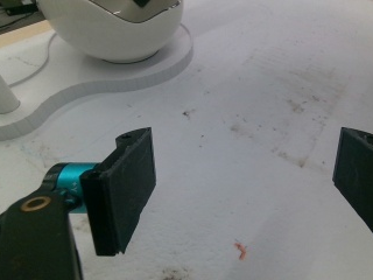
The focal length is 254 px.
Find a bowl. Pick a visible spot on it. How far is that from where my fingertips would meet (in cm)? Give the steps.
Where the fingertips would meet: at (244, 156), depth ≈ 11.4 cm
Bowl: at (109, 28), depth ≈ 22.2 cm
Ahead = object depth - fingertip depth = 22.2 - 11.4 = 10.8 cm
Right of the fingertips ≈ -11.0 cm
Down from the fingertips ≈ -10.6 cm
Total distance = √(ahead² + right² + down²) = √(10.8² + (-11.0)² + (-10.6)²) = 18.7 cm
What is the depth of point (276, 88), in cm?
29.2
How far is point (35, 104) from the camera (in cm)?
22.9
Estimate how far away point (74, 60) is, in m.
0.28
